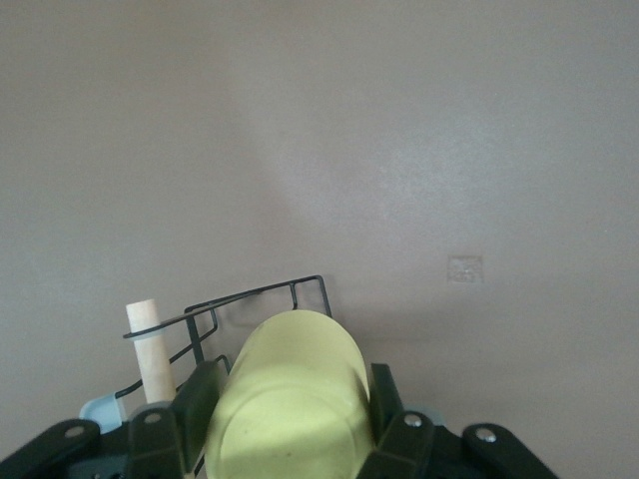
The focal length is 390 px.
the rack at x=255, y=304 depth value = 35.7 cm.
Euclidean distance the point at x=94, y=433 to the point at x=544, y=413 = 33.8 cm.
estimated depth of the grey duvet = No grey duvet in view.
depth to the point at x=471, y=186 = 33.0 cm.
